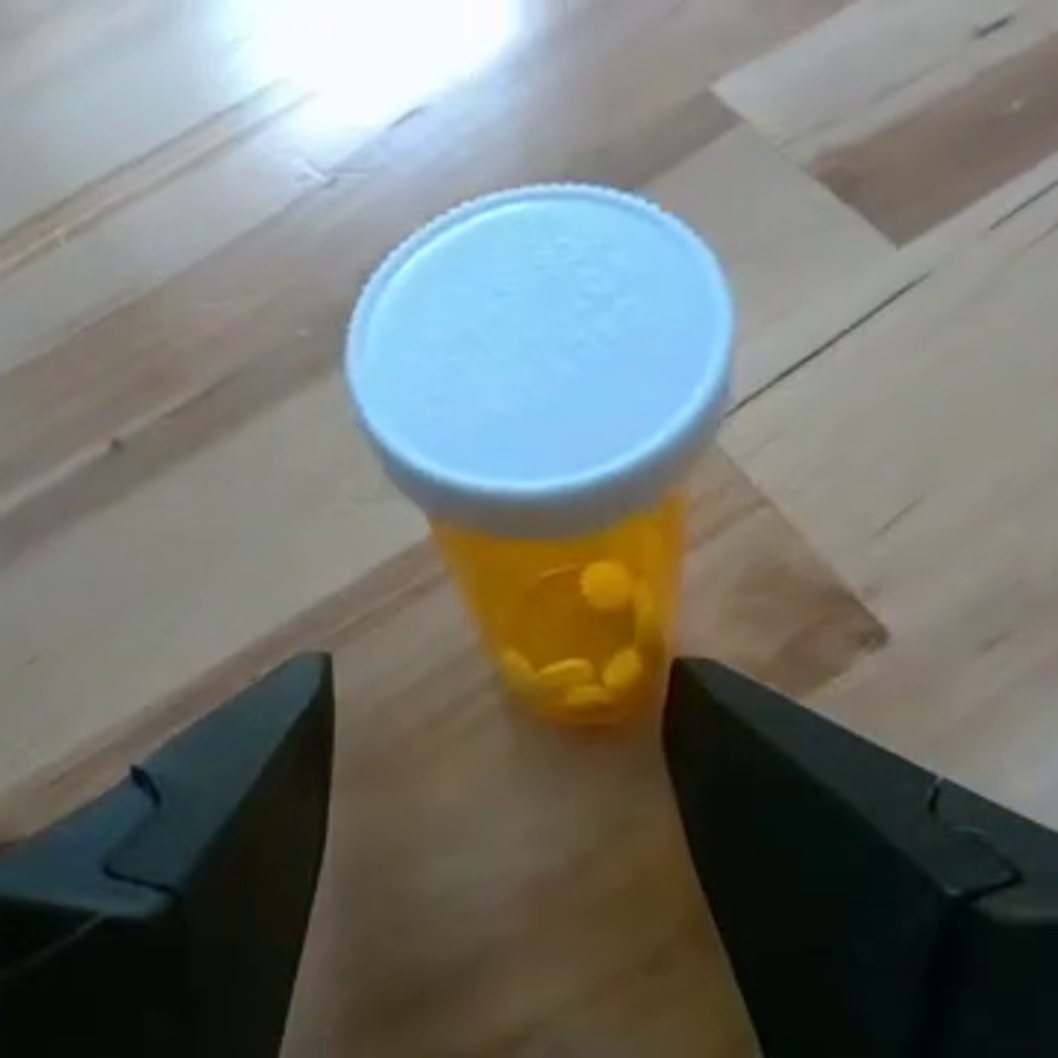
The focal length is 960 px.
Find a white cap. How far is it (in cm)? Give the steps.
Location: (539, 333)
Endpoints: (348, 361), (727, 361)
Apparent size = 727 - 348 = 379 px
Actual size: about 2.6 cm
Distance = focal length * actual size / apparent size = 960 * 2.6 / 379 = 6.6 cm
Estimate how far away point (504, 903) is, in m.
0.108
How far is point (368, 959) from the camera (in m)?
0.108
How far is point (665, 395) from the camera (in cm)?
6.2
